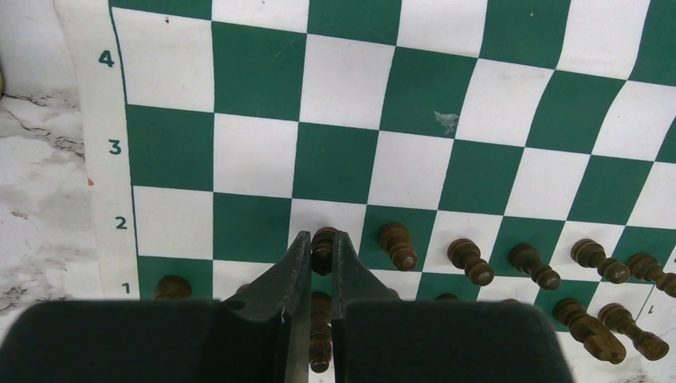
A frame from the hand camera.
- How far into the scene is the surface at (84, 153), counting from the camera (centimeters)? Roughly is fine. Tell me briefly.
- Roughly 15 centimeters from the viewpoint.
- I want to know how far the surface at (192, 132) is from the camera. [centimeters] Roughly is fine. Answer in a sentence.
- It's roughly 15 centimeters from the lens.
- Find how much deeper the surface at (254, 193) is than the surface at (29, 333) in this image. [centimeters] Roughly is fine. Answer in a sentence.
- I'd say 13 centimeters.
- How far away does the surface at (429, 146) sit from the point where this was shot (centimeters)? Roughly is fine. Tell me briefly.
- Approximately 16 centimeters.
